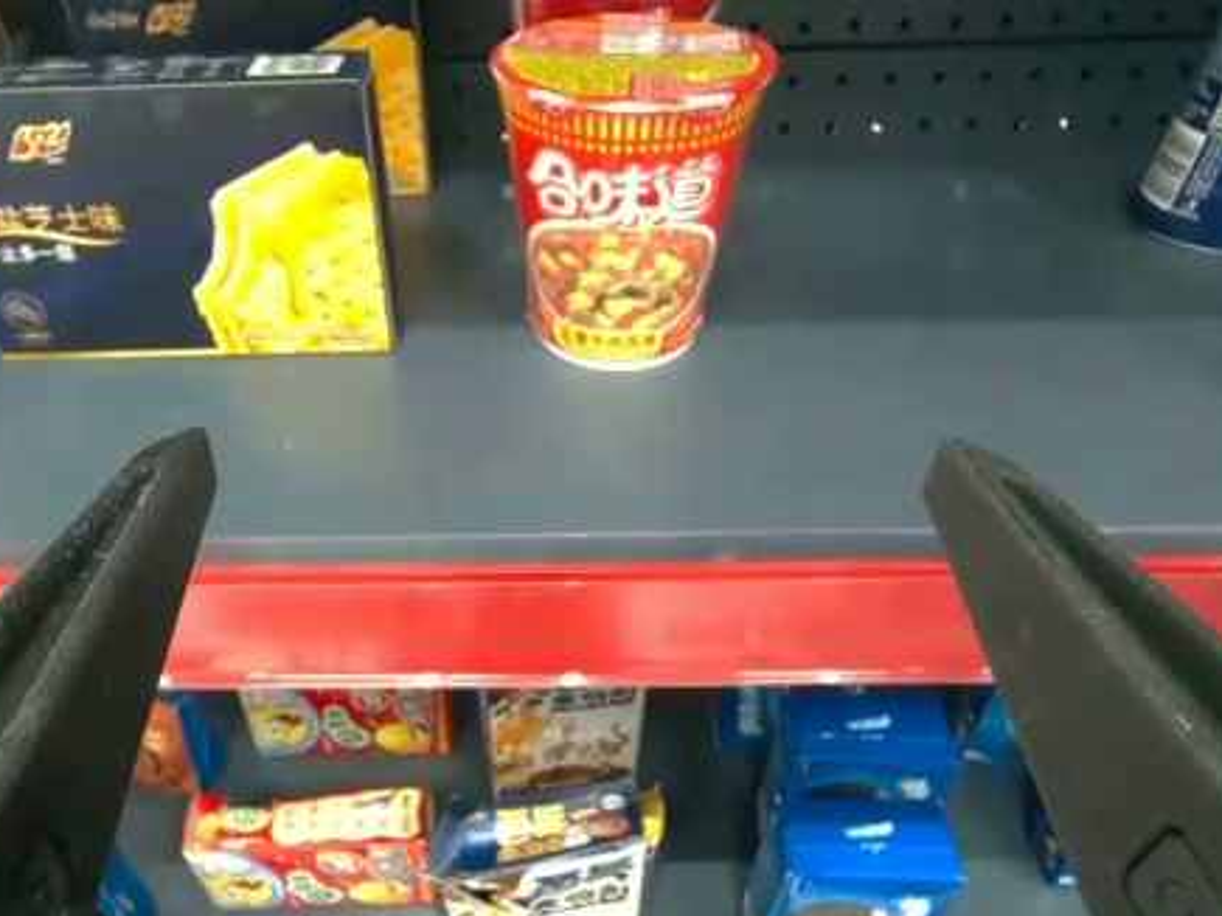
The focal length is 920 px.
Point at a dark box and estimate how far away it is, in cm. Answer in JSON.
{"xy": [155, 184], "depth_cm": 31.9}
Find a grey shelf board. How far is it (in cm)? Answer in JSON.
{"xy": [950, 299], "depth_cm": 37.9}
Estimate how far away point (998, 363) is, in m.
0.346
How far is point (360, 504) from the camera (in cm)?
29.4
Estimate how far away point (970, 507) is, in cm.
11.3
